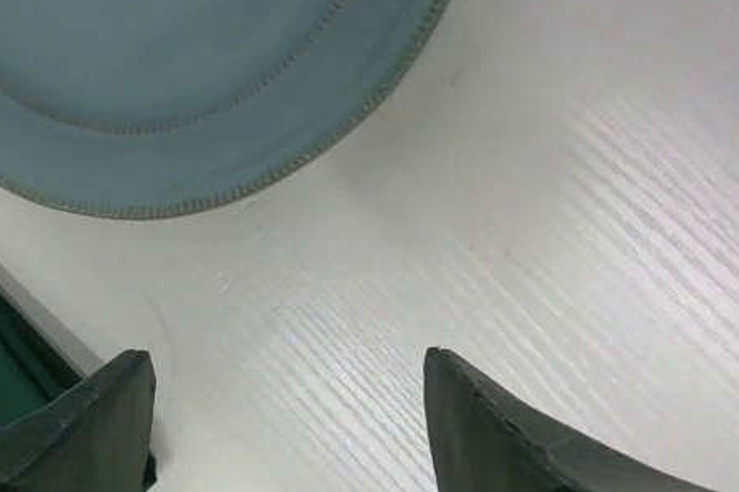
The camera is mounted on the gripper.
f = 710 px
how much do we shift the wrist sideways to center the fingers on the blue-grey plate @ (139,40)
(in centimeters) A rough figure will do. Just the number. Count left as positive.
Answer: 5
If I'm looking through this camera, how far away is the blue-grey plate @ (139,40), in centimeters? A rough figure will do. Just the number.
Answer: 23
